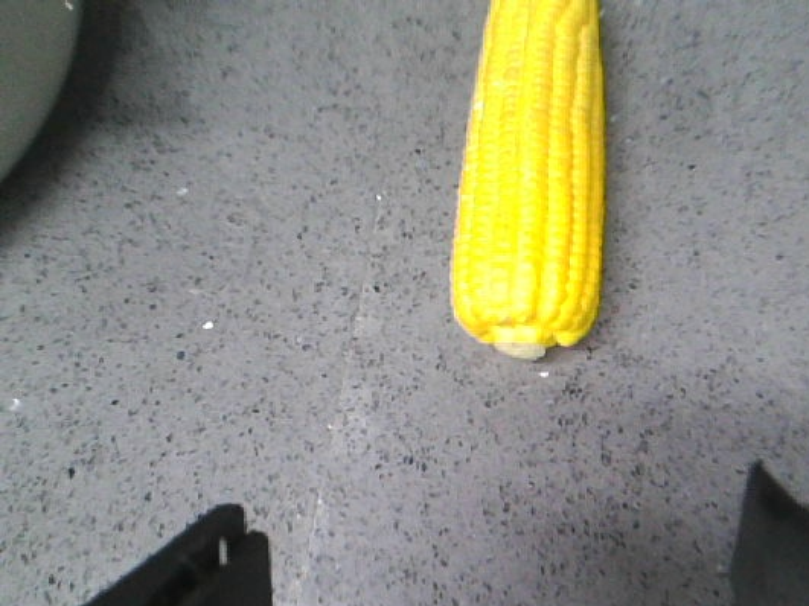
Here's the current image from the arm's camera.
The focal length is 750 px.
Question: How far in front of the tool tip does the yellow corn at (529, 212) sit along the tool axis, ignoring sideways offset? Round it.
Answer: 15 centimeters

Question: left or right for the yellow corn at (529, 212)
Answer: Right

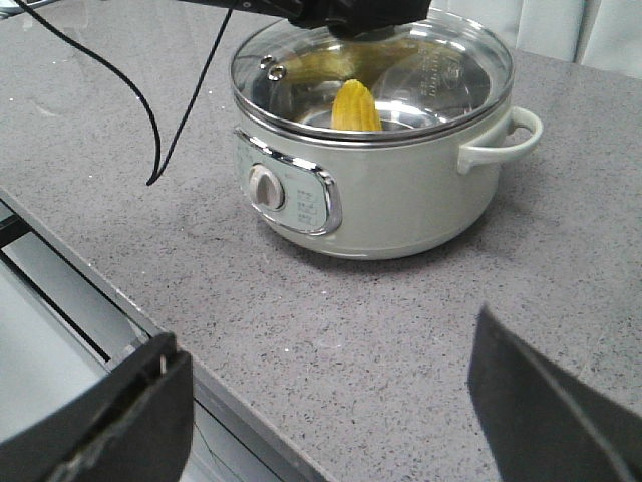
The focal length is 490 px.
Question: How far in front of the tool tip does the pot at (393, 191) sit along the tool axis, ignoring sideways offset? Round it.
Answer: 26 centimeters

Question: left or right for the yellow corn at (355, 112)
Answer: Right

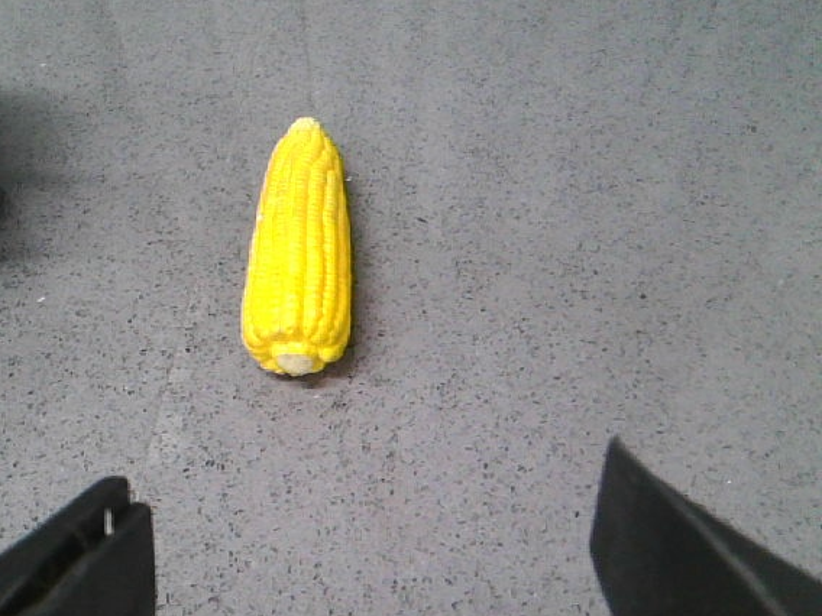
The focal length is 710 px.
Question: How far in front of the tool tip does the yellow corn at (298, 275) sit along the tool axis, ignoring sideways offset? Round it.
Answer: 22 centimeters

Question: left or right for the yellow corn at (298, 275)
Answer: Left

